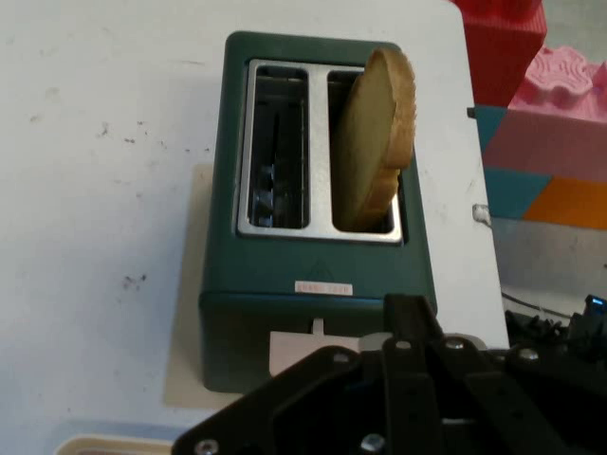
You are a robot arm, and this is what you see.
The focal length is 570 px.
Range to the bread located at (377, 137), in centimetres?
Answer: 32.6
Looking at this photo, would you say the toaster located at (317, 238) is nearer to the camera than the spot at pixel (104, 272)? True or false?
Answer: true
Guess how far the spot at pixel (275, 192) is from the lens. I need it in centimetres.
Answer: 44.2
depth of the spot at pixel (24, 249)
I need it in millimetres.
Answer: 468
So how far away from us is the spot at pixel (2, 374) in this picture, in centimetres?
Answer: 41.3
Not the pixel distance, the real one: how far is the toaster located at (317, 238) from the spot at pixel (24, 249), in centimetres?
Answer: 28.1
